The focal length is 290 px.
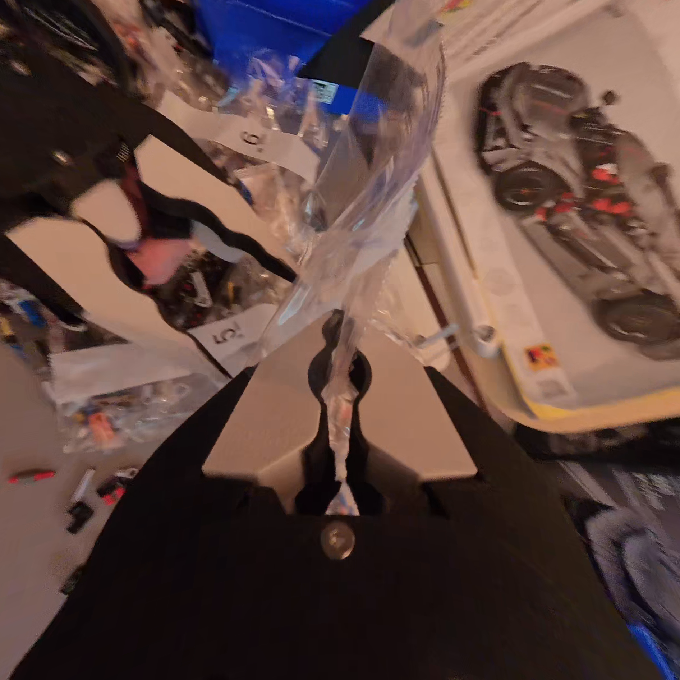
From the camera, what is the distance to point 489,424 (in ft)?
0.248

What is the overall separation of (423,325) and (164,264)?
0.333 meters

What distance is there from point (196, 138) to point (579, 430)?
443 mm

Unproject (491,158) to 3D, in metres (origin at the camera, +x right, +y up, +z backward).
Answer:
(0.112, 0.134, -0.212)

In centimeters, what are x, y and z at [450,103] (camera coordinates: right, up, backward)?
(8.7, 18.6, -22.7)

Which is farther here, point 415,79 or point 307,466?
point 415,79

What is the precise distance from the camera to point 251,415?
0.077m

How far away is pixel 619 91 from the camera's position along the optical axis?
0.614ft

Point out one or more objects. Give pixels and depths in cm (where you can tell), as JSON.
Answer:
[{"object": "propped instruction booklet", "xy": [578, 218], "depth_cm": 19.5}, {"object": "clear plastic bag", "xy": [372, 188]}, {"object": "blue bin", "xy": [264, 35], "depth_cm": 34.3}]

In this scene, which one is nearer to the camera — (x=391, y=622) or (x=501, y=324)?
(x=391, y=622)

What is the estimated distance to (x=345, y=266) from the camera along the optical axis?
120 mm

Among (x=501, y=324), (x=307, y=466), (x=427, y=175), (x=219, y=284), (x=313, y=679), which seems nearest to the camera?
(x=313, y=679)

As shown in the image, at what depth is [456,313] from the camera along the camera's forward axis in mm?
229

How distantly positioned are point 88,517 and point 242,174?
332 millimetres

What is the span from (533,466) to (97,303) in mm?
164

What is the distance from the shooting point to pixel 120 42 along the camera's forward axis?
11.45 inches

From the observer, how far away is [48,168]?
4.80 inches

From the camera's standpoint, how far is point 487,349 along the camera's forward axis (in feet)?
0.678
